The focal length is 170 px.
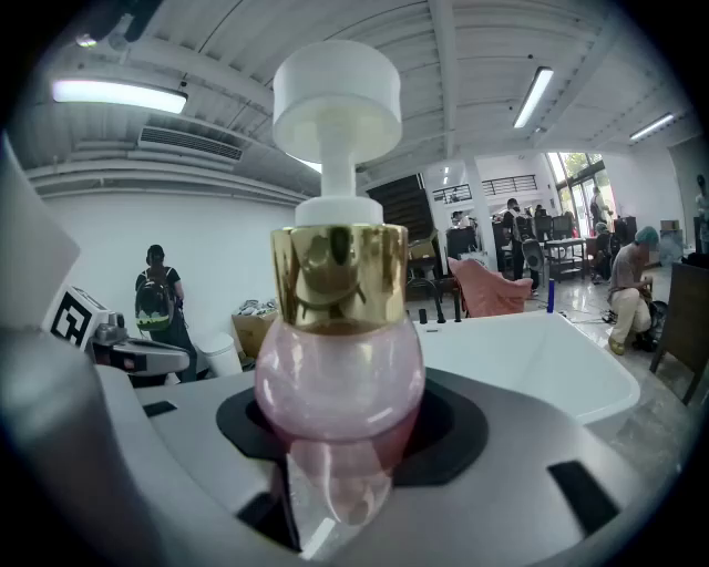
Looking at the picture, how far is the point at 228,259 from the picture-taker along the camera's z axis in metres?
2.175

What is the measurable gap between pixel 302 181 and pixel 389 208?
2410 millimetres

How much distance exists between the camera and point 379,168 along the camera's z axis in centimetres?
322.2

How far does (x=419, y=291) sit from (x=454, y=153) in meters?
2.932

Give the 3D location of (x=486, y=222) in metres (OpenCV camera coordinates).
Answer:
(2.467, -1.092, 2.573)

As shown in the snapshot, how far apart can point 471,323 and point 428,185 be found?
3367 mm

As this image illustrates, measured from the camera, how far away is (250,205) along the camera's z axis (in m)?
2.572

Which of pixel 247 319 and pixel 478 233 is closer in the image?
pixel 247 319

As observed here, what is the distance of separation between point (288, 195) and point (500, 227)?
421.3 cm

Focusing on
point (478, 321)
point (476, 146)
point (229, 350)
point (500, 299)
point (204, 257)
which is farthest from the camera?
point (476, 146)

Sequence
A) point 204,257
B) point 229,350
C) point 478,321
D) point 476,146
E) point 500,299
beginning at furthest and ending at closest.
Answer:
point 476,146, point 204,257, point 229,350, point 500,299, point 478,321

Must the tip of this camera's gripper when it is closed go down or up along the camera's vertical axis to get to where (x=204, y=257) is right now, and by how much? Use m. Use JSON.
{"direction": "up", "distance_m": 0.368}

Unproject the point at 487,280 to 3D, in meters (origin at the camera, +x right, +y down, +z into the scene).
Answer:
(1.152, 0.006, 1.233)

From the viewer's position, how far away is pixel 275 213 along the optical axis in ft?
10.026

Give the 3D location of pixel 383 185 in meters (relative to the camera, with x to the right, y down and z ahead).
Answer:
(0.708, -2.364, 3.817)

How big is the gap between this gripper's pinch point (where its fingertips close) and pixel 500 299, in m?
1.717

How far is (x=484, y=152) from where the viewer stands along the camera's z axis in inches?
88.21

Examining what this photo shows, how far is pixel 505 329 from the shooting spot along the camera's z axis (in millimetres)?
696

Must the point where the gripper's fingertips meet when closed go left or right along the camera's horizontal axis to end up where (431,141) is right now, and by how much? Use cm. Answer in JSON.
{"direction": "right", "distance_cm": 137.7}

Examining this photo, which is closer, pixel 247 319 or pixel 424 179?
pixel 247 319

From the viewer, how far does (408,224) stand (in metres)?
4.816

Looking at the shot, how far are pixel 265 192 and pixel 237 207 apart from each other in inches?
21.48

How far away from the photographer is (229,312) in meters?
2.090

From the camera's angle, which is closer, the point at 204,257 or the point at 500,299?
the point at 500,299

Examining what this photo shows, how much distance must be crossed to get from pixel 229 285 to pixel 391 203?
414.0 centimetres

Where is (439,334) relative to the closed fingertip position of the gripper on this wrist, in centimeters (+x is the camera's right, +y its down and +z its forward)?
(49.3, 26.6, 77.9)

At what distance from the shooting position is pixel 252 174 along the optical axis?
236.0cm
